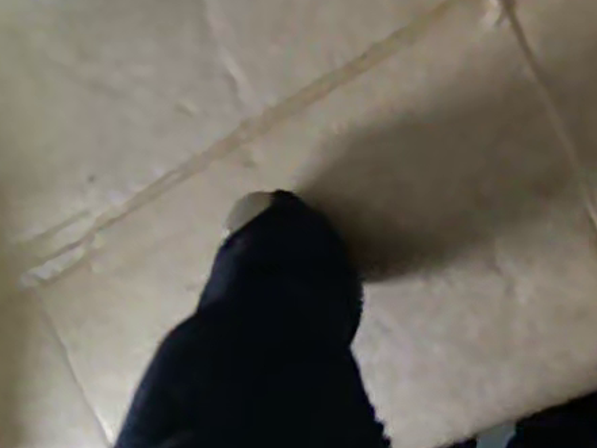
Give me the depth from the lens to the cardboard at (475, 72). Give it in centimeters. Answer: 10.5 centimeters
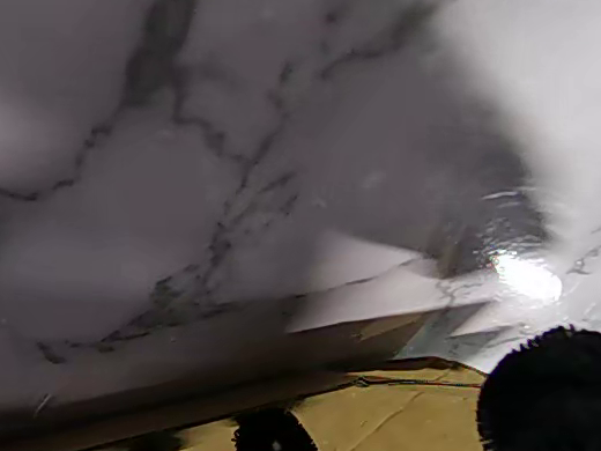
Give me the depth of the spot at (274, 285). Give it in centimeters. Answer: 11.0 centimeters
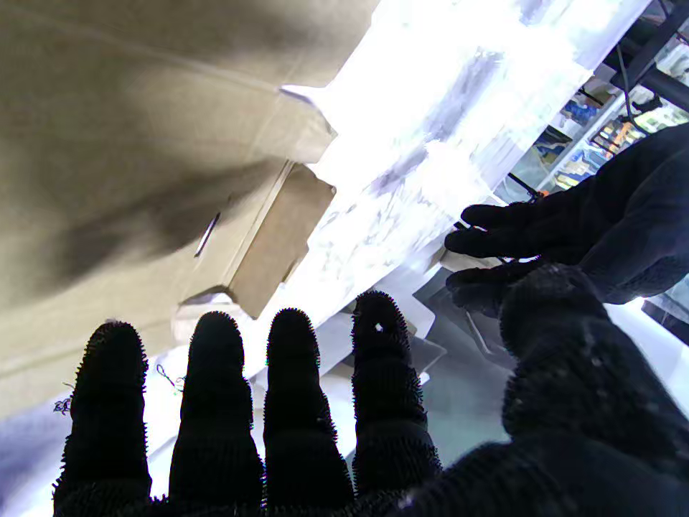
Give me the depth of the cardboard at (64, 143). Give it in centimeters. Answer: 10.6 centimeters
